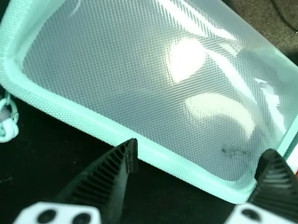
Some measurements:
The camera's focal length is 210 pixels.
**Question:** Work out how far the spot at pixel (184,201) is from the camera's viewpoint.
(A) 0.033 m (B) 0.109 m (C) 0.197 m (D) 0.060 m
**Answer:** (C) 0.197 m

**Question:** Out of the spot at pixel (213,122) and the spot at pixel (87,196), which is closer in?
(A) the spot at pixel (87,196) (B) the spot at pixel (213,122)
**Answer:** (A) the spot at pixel (87,196)

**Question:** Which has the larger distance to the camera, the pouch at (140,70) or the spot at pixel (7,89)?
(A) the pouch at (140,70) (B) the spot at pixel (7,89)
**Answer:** (A) the pouch at (140,70)

